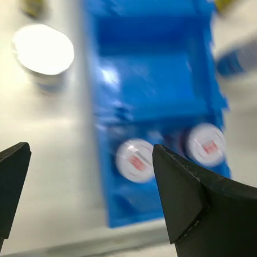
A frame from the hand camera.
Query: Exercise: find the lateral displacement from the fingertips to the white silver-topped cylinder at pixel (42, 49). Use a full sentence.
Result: Measured sideways from the fingers, the position of the white silver-topped cylinder at pixel (42, 49) is 5.8 cm to the left.
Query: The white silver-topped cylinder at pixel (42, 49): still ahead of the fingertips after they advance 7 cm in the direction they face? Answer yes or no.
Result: yes
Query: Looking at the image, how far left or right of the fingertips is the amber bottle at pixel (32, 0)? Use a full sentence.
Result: Measured sideways from the fingers, the position of the amber bottle at pixel (32, 0) is 10.1 cm to the left.
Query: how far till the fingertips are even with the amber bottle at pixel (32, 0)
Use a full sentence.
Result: Ignoring sideways offset, the amber bottle at pixel (32, 0) is ahead of the fingertips along the gripper's pointing direction by 29.2 cm.
